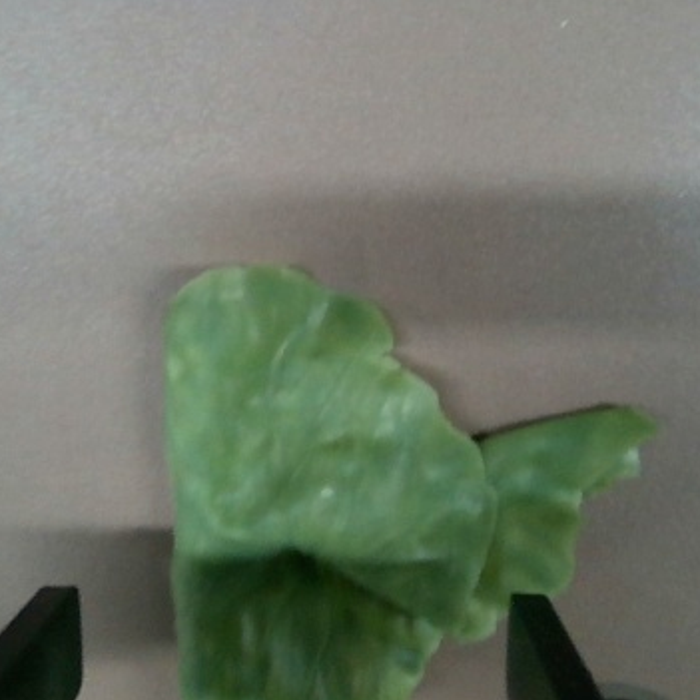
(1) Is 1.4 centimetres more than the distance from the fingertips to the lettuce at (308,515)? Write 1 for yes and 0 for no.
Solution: 0
